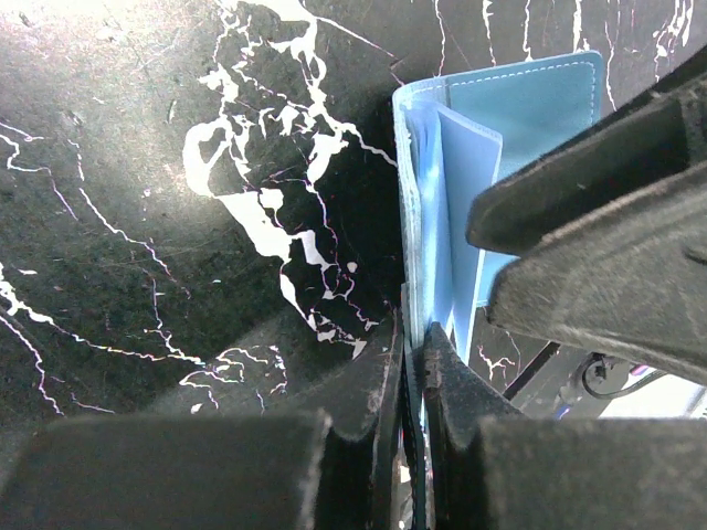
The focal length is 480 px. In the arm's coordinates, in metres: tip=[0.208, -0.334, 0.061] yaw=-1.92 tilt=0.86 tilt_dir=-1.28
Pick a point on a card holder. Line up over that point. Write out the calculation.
Card holder: at (453, 124)
Going straight down, the gripper lands at: (332, 282)
Error right in the image ≈ 0.034 m
Error up in the image ≈ 0.057 m
Image right, in the arm's axes = (cos(yaw), sin(yaw)) = (cos(-1.92), sin(-1.92)) = (-0.342, -0.940)
Image up, in the arm's axes = (-sin(yaw), cos(yaw)) = (0.940, -0.342)
Move = error right × image right + error up × image up = 0.034 × (-0.342, -0.940) + 0.057 × (0.940, -0.342) = (0.042, -0.051) m
Goal = tip + move = (0.208, -0.334) + (0.042, -0.051) = (0.250, -0.385) m
Distance to move = √(0.042² + (-0.051)²) = 0.066 m
Lined up already (within 0.02 m)? 0.066 ≥ 0.02, so no
